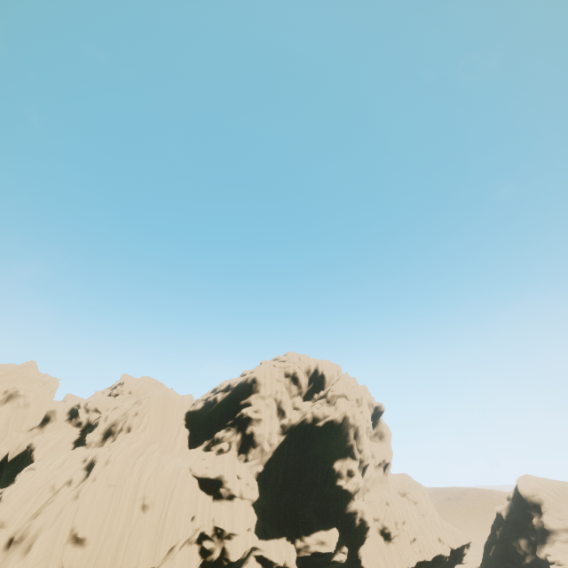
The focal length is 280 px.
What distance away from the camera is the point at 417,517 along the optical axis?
57000 millimetres

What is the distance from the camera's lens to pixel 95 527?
27.8 m

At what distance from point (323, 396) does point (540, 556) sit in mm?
74071

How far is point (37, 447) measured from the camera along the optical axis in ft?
138

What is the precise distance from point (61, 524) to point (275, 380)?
3176cm

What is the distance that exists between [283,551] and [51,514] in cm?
3162

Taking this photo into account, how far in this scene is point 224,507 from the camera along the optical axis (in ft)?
123

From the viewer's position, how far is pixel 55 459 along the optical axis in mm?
37656

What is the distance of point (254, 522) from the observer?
40438 millimetres

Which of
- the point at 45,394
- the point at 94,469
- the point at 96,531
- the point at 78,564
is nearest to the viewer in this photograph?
the point at 78,564

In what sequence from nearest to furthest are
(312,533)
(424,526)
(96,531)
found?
(96,531)
(312,533)
(424,526)

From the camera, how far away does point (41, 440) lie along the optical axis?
43156mm

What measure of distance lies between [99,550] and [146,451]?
36.5ft

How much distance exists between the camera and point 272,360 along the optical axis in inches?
2271

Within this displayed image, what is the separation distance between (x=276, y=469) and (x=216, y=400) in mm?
14991

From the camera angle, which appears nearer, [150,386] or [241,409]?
[241,409]

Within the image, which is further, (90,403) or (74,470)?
(90,403)

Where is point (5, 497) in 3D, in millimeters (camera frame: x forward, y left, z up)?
(31156, 30523, -23416)

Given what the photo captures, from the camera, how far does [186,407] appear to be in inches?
2071

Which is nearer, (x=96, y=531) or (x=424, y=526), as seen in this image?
(x=96, y=531)

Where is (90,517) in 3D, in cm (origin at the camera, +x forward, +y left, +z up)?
(2825, 1920, -2326)

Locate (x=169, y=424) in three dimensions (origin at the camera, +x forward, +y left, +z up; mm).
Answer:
(47094, 18911, -23326)

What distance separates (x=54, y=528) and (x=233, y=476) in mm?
19865
